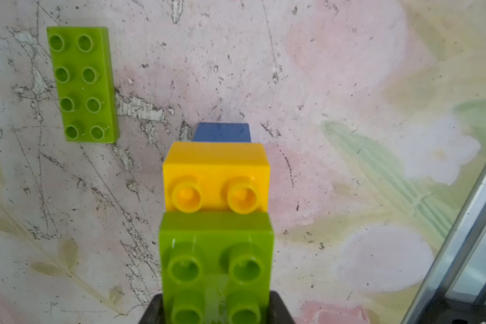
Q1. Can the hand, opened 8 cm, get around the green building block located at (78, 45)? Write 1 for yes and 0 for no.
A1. 1

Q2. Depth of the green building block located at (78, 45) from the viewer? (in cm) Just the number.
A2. 15.4

